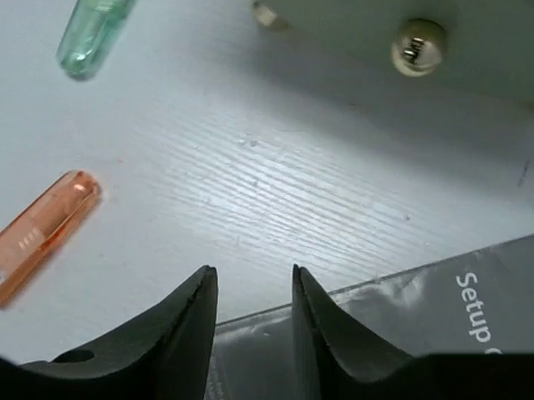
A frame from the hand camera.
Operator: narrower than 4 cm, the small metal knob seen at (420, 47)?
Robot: Yes
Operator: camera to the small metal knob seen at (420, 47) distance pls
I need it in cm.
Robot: 17.4 cm
